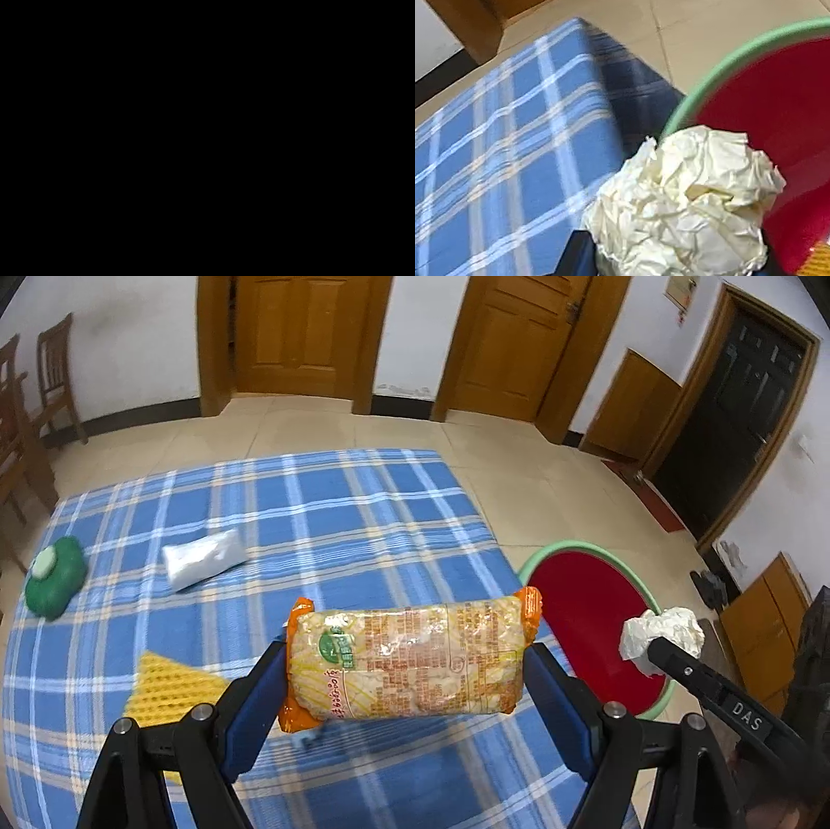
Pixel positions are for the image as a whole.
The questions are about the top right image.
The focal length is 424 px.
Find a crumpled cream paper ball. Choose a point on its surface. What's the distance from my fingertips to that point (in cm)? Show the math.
Where the fingertips would meet: at (669, 251), depth ≈ 12.9 cm
Crumpled cream paper ball: at (685, 207), depth ≈ 9.9 cm
Ahead = object depth - fingertip depth = 9.9 - 12.9 = -3.0 cm
Right of the fingertips ≈ 0.3 cm
Down from the fingertips ≈ -1.9 cm
Distance = √(ahead² + right² + down²) = √((-3.0)² + 0.3² + (-1.9)²) = 3.6 cm
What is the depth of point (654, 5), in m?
1.528
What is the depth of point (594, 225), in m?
0.111
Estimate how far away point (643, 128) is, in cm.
50.2
